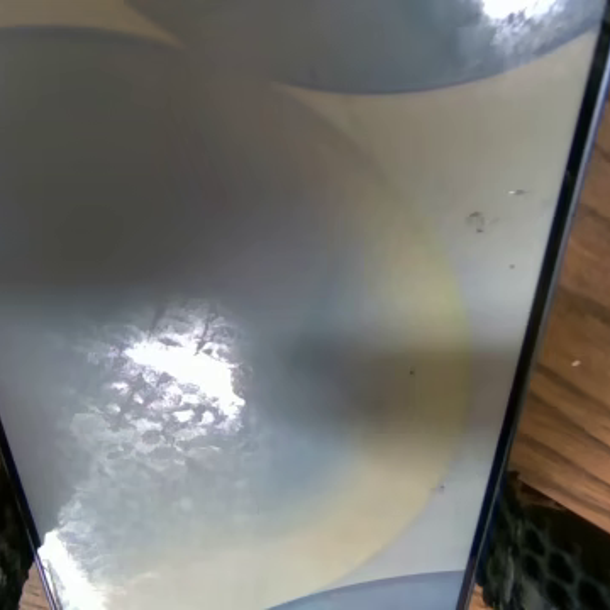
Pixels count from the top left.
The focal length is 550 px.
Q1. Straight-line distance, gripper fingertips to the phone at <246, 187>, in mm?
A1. 54 millimeters

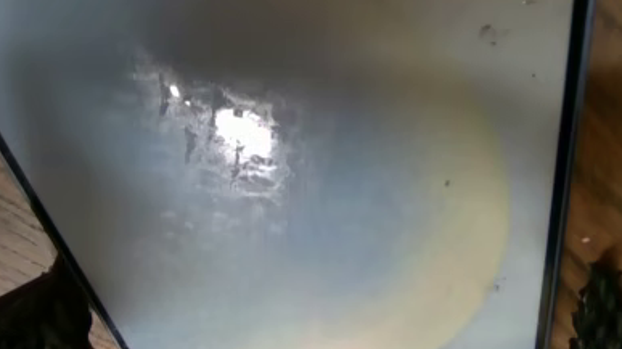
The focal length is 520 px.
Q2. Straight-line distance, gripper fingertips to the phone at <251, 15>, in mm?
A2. 55 millimeters

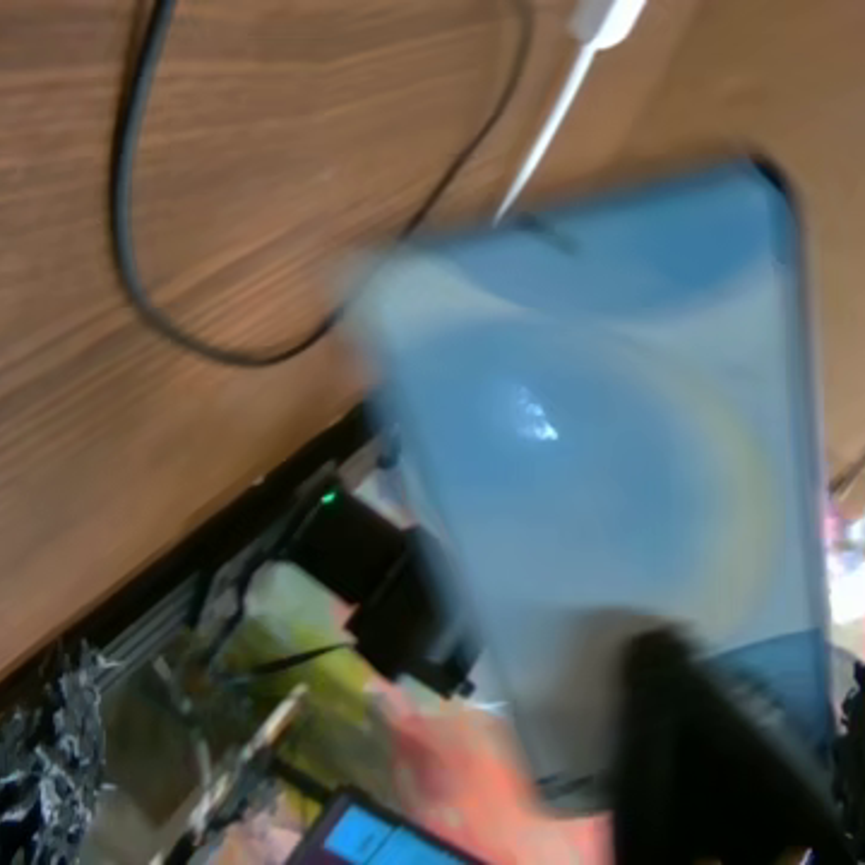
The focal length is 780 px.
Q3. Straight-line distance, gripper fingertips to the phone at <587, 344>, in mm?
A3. 64 millimeters

